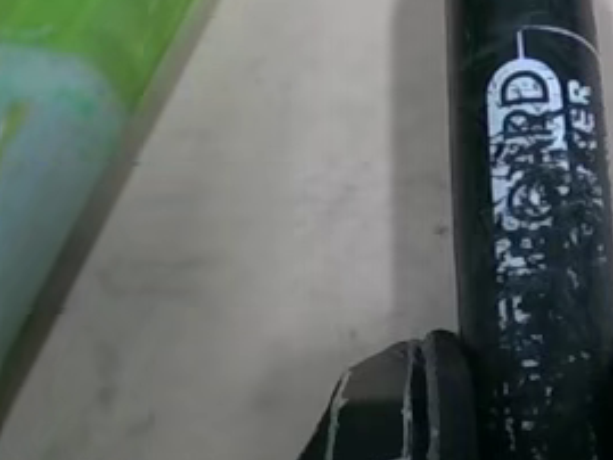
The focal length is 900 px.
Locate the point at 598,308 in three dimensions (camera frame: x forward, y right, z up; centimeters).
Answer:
(8.9, 3.0, -0.8)

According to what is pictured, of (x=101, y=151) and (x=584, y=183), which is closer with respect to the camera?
(x=584, y=183)

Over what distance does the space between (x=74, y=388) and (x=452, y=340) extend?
4.5 centimetres

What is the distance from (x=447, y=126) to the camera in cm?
10.7

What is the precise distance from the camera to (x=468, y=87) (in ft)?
0.338

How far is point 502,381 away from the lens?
0.283 feet

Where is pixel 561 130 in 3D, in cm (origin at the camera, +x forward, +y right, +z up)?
(9.7, 2.8, 1.1)

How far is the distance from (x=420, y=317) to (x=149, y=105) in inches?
1.96

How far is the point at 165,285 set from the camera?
11.4 cm

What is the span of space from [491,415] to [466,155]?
0.101 feet

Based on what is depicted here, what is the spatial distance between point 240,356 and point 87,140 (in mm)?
36

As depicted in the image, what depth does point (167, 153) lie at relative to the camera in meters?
0.124

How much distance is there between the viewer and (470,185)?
0.099m

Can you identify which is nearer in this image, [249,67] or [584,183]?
[584,183]

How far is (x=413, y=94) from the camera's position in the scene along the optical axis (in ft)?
0.399

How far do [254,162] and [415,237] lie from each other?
0.081ft

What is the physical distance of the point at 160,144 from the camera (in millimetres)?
124

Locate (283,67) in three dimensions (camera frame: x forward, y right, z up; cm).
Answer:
(12.8, -0.3, 2.3)

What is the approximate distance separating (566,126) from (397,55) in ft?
0.114

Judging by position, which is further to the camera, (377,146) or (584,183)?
(377,146)

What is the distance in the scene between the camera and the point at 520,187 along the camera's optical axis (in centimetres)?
9.5
